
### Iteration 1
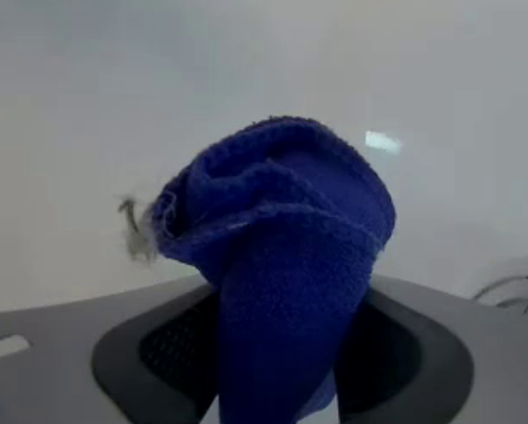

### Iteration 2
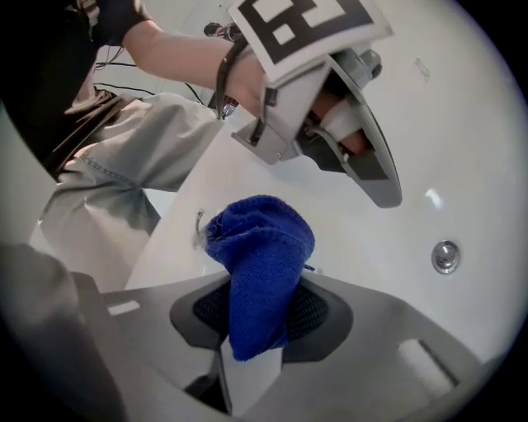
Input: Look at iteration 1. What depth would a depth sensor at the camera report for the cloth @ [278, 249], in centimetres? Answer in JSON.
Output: {"result_cm": 7.1}
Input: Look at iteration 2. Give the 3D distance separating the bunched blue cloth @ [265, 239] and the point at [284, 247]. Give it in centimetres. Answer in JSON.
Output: {"result_cm": 1.3}
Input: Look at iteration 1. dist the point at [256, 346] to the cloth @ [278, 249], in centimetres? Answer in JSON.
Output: {"result_cm": 3.3}
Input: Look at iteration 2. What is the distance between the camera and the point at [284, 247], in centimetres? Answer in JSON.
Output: {"result_cm": 7.5}
